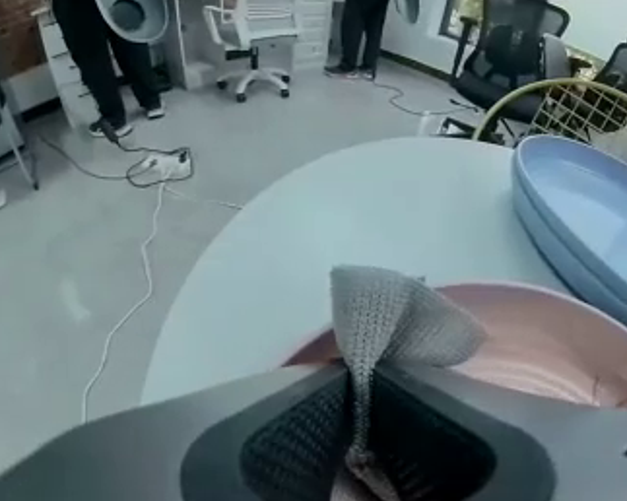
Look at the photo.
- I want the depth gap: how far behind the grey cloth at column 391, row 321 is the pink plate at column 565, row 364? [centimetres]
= 3.5
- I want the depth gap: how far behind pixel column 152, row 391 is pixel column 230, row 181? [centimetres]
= 110.0
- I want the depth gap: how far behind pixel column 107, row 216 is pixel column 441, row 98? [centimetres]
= 101.0
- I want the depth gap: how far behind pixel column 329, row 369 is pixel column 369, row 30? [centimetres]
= 182.4
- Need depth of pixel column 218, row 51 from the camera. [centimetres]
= 181.9
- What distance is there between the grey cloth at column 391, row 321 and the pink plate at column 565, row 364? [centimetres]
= 12.5
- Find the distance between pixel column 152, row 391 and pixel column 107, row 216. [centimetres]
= 121.7
